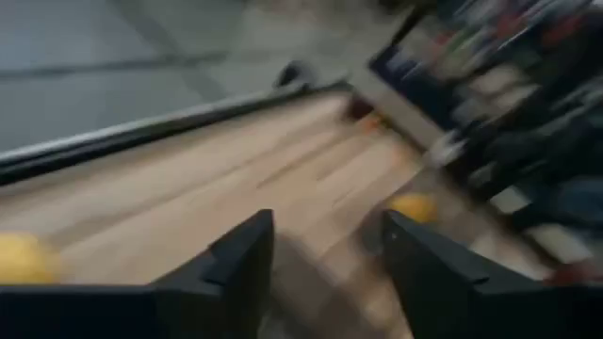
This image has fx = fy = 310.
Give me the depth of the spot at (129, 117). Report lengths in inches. 64.6 inches
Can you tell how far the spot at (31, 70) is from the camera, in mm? 1574 millimeters
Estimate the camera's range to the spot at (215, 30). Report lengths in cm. 275.1 centimeters
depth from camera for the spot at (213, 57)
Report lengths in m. 2.412 meters
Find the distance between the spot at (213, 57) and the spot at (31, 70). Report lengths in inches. 45.5 inches
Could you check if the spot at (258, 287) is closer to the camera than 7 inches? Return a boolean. True
